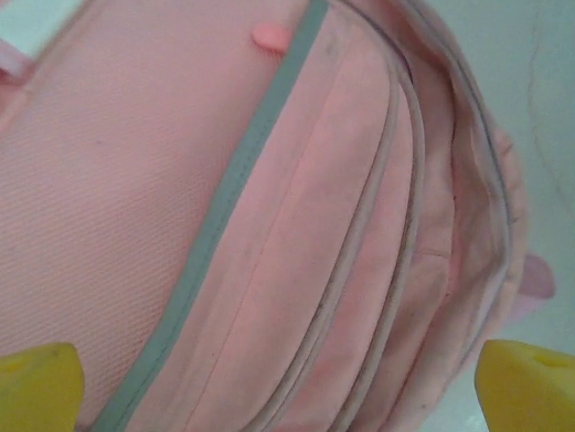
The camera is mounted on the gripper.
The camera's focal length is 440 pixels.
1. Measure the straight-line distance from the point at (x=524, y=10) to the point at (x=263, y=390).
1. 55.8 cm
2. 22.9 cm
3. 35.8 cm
3.
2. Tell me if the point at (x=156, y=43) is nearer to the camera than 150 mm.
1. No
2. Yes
1.
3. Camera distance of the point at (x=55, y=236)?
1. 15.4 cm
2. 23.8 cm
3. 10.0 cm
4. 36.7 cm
1.
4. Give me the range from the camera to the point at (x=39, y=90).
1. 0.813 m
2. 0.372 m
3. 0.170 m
3.
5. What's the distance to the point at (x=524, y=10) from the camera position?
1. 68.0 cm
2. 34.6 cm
2.
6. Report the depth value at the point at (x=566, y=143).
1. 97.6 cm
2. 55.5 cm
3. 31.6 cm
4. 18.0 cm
3.
